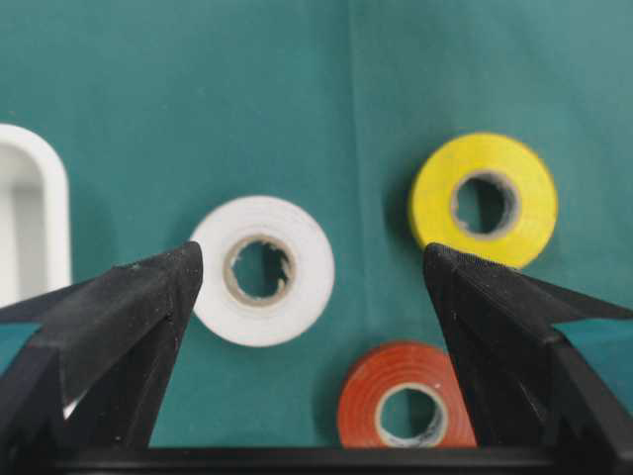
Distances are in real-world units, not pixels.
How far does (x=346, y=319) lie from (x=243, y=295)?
0.058 m

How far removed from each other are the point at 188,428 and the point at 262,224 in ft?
0.387

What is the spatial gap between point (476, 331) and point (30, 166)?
0.258m

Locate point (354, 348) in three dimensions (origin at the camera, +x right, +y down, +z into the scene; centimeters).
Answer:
(2.6, 6.3, 34.1)

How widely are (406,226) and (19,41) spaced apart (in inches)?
9.22

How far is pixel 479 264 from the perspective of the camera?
140mm

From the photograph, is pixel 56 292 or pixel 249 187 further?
pixel 249 187

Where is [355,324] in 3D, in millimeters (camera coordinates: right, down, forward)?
(26, 49, 341)

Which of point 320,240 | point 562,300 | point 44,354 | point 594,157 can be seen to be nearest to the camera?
point 44,354

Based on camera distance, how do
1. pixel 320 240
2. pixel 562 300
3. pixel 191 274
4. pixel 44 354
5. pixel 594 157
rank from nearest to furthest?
pixel 44 354
pixel 562 300
pixel 191 274
pixel 320 240
pixel 594 157

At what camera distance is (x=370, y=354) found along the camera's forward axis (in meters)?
0.327

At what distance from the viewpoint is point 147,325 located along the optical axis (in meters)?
0.125

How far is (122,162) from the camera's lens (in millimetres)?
341

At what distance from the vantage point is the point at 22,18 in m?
0.342

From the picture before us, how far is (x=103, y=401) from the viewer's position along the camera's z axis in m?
0.127

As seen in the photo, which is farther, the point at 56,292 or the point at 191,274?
the point at 191,274

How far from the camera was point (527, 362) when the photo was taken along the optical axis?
0.106 metres

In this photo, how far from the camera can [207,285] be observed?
0.320 m

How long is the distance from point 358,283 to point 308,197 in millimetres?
54

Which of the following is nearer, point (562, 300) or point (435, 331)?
point (562, 300)

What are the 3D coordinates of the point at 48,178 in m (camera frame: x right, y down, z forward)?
(-0.123, -0.026, 0.298)

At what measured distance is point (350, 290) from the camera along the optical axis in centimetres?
34.1

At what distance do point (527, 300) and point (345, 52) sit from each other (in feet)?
0.842
